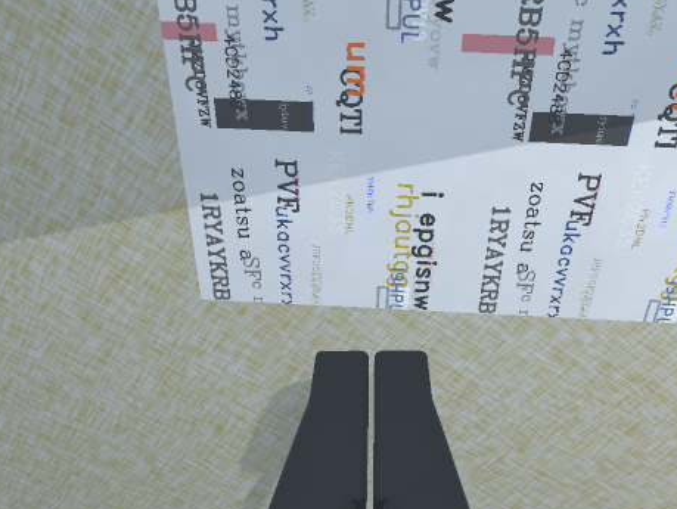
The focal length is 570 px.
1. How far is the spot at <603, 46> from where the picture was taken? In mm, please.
247
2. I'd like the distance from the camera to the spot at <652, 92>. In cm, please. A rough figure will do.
25
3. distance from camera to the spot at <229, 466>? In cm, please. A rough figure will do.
40
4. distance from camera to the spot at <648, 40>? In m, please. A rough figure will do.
0.24
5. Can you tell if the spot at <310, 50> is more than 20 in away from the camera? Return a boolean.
False
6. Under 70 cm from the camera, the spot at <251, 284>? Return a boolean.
True
